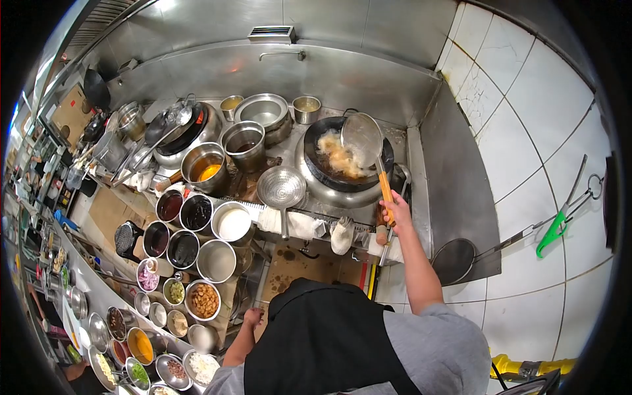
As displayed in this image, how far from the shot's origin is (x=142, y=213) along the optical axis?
149.1 cm

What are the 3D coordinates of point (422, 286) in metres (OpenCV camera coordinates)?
(0.288, 0.218, 0.432)

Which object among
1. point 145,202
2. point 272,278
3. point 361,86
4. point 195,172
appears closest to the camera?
point 195,172

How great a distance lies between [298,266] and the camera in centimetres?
142.4

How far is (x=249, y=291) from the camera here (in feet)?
4.03

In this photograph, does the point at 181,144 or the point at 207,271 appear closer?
the point at 207,271

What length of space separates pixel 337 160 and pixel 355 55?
62.1 centimetres

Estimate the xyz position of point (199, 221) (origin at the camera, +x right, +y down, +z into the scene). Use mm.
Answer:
(-494, 88, 795)

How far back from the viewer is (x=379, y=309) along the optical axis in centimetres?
32.8

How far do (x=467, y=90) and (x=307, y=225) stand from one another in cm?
95.9

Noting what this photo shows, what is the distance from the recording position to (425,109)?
3.305 feet

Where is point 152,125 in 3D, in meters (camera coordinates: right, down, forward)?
(-0.989, -0.473, 0.900)

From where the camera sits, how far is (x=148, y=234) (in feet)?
2.27

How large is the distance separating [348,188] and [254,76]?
0.98 meters

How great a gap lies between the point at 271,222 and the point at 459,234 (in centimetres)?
78.3

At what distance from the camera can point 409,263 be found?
0.49m

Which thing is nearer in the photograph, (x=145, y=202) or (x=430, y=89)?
(x=430, y=89)

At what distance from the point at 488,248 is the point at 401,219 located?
1.048 ft

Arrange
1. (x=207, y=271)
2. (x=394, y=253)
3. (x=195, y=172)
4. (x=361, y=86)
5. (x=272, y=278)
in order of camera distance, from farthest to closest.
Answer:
(x=272, y=278) → (x=361, y=86) → (x=195, y=172) → (x=394, y=253) → (x=207, y=271)

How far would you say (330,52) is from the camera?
870 millimetres

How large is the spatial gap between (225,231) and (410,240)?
2.296 ft

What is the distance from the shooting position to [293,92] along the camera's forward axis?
1162mm
